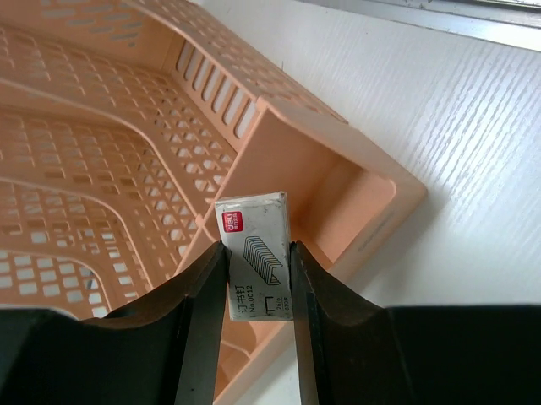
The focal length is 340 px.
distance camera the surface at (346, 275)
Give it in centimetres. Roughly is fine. 21
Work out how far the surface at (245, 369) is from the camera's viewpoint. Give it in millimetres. 247
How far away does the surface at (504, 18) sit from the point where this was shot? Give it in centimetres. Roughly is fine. 17
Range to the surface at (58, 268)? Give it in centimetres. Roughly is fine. 39
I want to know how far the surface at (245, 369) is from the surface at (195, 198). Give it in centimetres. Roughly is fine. 13
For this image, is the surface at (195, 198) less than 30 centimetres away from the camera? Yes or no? yes
